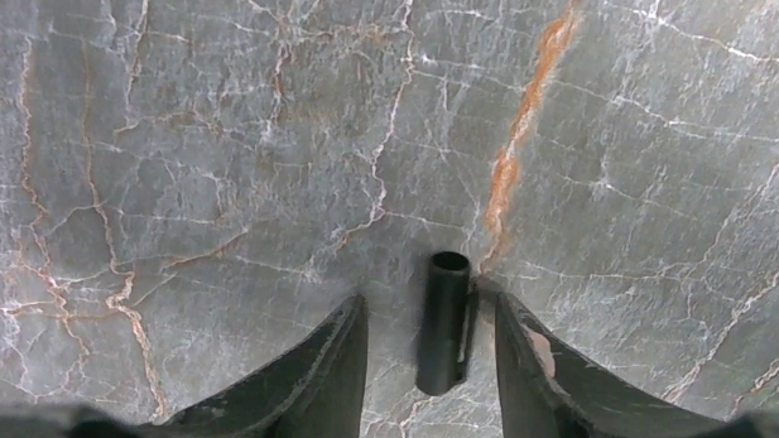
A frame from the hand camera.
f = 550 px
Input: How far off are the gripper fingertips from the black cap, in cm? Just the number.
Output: 0.6
